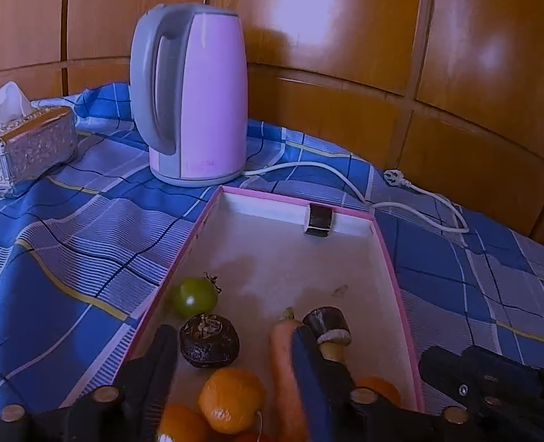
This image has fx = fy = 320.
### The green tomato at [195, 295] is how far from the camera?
21.8 cm

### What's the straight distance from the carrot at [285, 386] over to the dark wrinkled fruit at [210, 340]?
5.6 cm

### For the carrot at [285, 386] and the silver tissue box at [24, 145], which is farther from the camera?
the silver tissue box

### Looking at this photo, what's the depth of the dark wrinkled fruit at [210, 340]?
19.1 cm

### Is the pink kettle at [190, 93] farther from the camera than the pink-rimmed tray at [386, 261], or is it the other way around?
the pink kettle

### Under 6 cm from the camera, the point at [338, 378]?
no

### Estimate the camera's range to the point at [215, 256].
30.0 cm

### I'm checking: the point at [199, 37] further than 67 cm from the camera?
no

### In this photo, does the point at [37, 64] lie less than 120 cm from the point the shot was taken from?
yes

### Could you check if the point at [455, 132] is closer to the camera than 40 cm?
no

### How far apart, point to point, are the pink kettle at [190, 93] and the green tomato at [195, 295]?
25.1 cm

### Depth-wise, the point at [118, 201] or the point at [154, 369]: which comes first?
the point at [154, 369]

